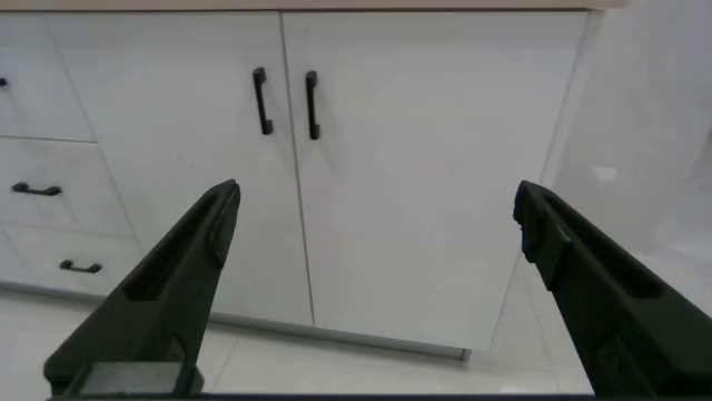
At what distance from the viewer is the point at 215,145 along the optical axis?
2.022ft

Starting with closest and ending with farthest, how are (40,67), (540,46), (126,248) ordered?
(540,46), (40,67), (126,248)

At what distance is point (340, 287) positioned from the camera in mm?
735

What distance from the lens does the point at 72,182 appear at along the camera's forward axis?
0.735 m

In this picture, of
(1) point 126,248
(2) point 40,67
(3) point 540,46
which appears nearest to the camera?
(3) point 540,46

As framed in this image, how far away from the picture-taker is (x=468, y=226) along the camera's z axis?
59.5 centimetres

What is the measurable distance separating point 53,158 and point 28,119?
7.9cm

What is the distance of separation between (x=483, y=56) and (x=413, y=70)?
9.0 cm

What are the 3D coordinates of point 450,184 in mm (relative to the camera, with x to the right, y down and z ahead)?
(148, -26, 565)

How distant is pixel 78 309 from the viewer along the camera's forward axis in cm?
100.8

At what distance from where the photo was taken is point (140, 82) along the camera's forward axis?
1.907ft

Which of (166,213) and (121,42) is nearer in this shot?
(121,42)

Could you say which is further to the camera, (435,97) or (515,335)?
(515,335)

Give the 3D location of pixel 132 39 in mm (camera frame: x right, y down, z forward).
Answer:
(-331, -242, 544)

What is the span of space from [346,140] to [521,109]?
0.249m

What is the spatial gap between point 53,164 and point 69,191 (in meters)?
0.061

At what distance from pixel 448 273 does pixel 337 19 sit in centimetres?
45.2

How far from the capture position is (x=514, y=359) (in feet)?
2.756

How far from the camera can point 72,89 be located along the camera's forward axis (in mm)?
615

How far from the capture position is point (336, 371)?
836 millimetres

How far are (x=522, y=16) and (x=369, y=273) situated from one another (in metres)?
0.477

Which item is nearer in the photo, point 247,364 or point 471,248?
point 471,248

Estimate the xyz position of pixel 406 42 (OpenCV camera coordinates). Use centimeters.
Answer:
(6.8, -20.5, 47.2)
